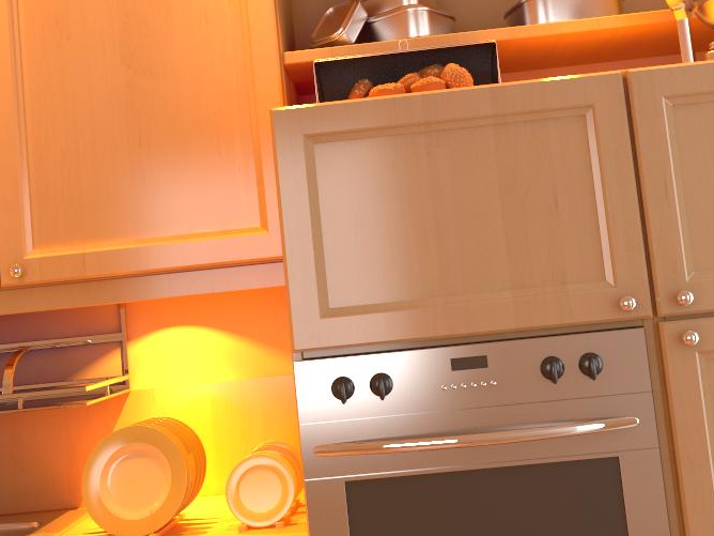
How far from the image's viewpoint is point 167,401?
2.19 m

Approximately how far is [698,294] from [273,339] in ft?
3.24

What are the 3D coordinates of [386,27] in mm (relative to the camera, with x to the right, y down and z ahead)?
(62, -506, 1970)

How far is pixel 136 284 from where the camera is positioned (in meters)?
1.90

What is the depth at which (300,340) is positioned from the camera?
1574mm

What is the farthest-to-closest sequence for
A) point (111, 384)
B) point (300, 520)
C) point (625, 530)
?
point (111, 384) > point (300, 520) > point (625, 530)

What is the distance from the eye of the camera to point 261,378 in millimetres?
2174

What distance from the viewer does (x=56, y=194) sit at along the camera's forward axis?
1889 mm

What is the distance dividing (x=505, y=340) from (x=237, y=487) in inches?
23.8

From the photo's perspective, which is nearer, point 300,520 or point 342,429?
point 342,429

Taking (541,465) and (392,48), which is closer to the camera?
(541,465)

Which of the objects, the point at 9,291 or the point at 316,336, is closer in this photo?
the point at 316,336

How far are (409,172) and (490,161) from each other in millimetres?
135

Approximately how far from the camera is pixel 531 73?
2.17 meters

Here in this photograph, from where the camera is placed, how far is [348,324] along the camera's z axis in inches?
61.8

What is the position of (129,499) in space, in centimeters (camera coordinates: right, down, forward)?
(-43, 44, 183)

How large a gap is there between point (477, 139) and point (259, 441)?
0.95 meters

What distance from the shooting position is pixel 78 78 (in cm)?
189

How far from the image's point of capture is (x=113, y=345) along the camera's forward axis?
2200 millimetres

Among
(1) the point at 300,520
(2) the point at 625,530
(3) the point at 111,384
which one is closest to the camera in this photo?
(2) the point at 625,530

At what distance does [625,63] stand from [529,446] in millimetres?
1025

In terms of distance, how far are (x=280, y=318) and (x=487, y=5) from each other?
0.87 m

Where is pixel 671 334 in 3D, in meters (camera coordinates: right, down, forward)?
(0.51, 0.11, 1.54)
